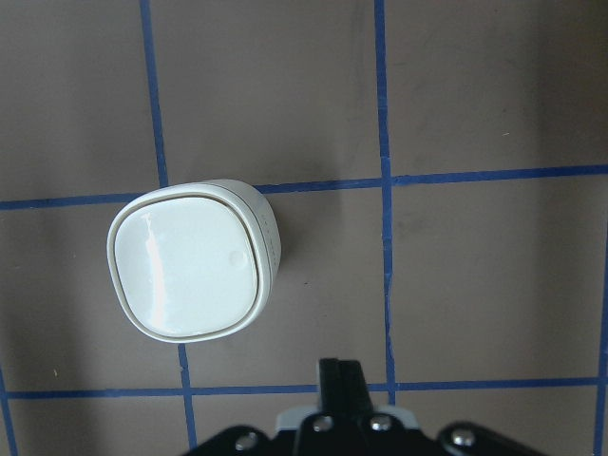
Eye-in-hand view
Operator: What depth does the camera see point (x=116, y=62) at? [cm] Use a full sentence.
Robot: The scene depth at point (x=116, y=62) is 46 cm.
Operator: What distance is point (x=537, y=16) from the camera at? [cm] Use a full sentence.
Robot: From the viewpoint of this photo, point (x=537, y=16) is 43 cm away.
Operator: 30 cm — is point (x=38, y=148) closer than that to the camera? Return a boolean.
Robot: false
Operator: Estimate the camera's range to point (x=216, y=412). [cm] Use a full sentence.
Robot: Along the camera's viewing axis, point (x=216, y=412) is 53 cm out.
